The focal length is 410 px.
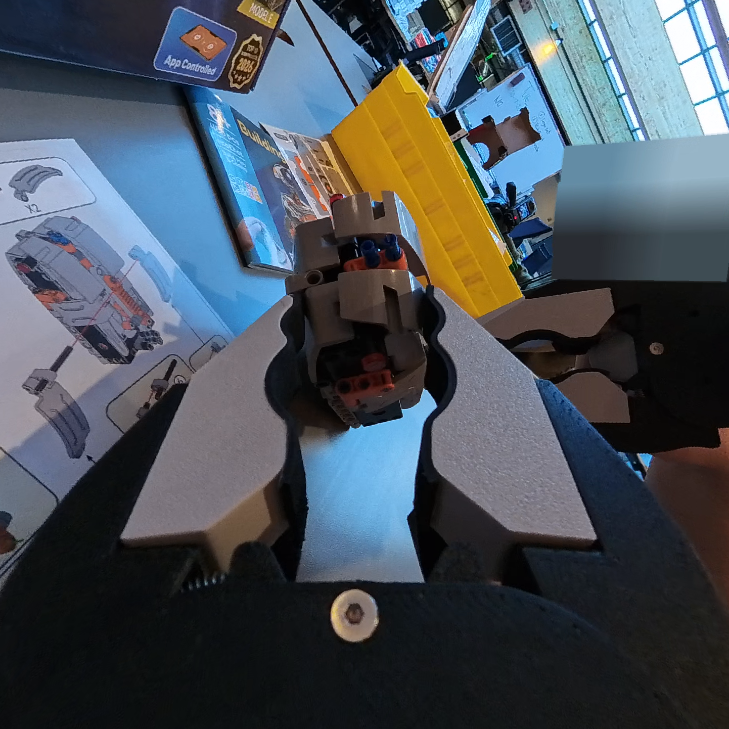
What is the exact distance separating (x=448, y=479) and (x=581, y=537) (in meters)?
0.02

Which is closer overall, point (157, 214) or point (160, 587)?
point (160, 587)

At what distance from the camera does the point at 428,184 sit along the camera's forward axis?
16.86 inches

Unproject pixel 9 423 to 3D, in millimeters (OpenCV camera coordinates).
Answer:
(-88, 14, 103)

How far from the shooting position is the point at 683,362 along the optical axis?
0.609 feet

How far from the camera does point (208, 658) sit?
0.163 ft

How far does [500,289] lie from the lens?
455mm

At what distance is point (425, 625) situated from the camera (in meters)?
0.05

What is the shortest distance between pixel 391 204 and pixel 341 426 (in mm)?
130

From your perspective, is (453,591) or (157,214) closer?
(453,591)

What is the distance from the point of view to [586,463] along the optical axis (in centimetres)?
7.5

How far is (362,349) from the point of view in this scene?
148mm

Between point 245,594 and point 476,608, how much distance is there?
0.096ft

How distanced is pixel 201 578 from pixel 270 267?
0.609ft

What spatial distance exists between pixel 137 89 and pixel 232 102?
93 mm

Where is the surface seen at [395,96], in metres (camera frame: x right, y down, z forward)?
(0.033, -0.280, 0.400)

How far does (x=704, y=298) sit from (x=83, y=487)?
9.40 inches

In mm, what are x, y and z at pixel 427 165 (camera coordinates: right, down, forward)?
(68, -216, 420)

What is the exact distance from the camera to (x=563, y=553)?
63 millimetres

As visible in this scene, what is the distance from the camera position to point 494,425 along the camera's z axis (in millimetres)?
82
